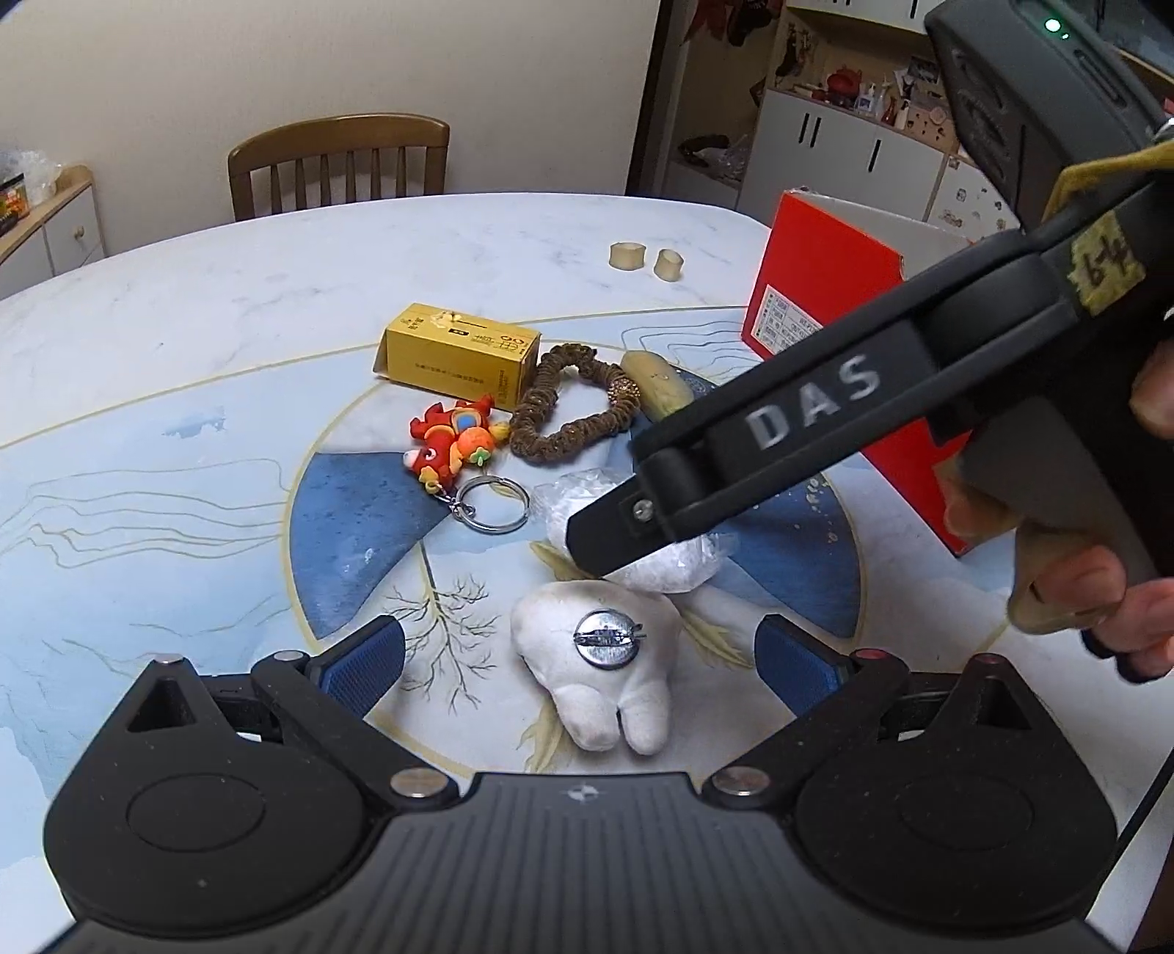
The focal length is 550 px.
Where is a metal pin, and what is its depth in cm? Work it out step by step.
Position in the image: (600, 659)
Edges: (577, 624), (637, 654)
Apparent size = sqrt((637 - 577)**2 + (654 - 624)**2) = 67 px
Actual size ~ 1.9 cm
Distance = focal length * actual size / apparent size = 550 * 1.9 / 67 = 15.6 cm
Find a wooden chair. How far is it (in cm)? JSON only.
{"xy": [340, 137], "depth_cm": 84.7}
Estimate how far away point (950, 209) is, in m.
1.485
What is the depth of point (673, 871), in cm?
4.4
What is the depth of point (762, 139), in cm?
213.6
